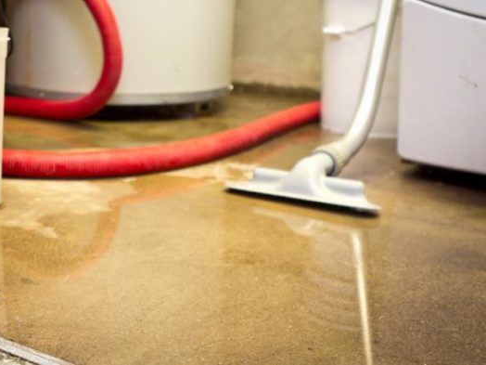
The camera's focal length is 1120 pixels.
Measured end to end, the squeegee attachment at <307, 189> is approximately 0.36m.
